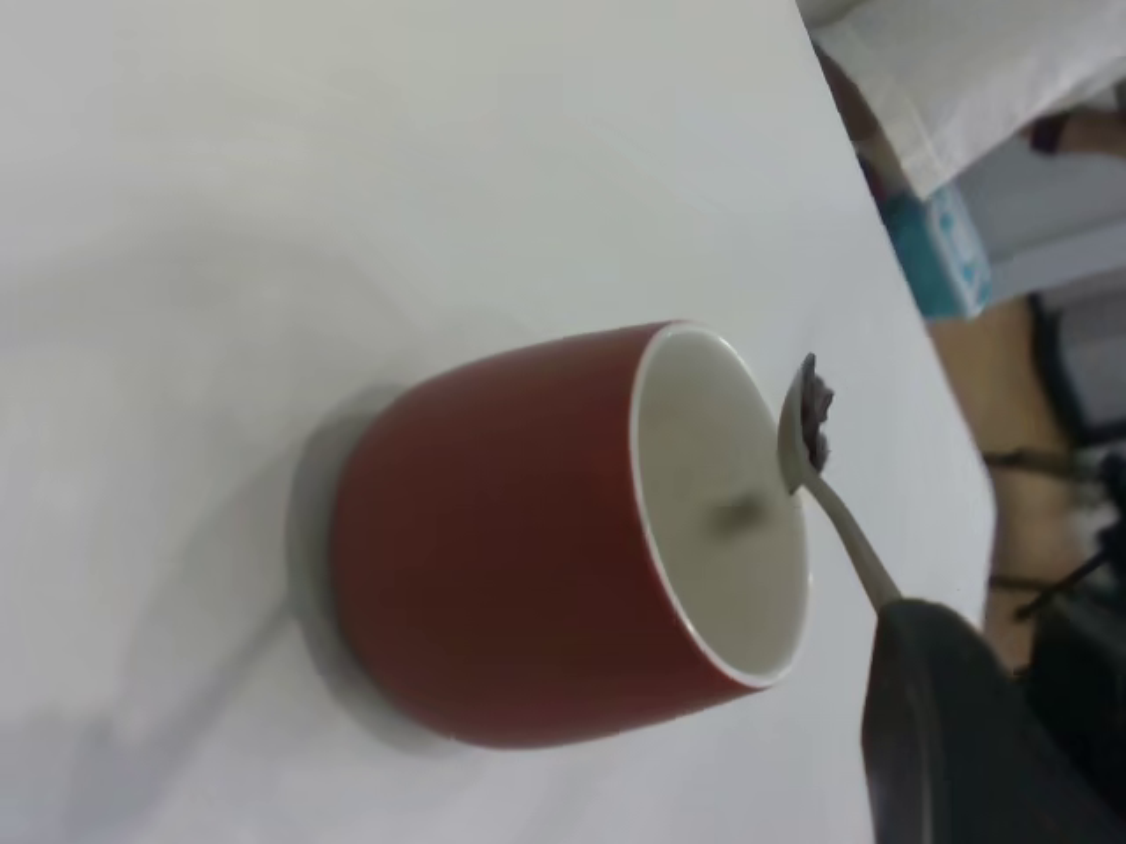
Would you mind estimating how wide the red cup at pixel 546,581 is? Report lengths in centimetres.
10.5
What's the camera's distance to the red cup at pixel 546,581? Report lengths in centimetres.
20.5
